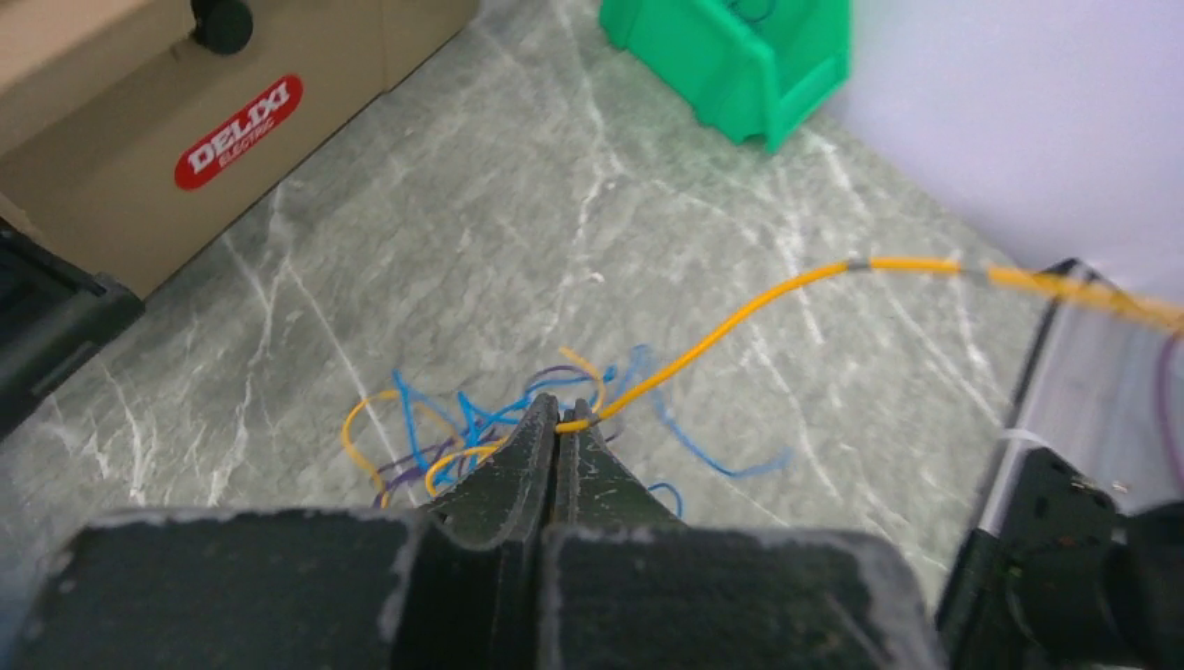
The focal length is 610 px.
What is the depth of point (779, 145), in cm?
42.7
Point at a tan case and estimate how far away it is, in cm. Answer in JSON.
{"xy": [84, 154], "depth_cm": 21.2}
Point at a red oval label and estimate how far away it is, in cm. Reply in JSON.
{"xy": [239, 131], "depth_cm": 28.1}
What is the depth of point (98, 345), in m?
0.165
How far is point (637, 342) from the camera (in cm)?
36.9
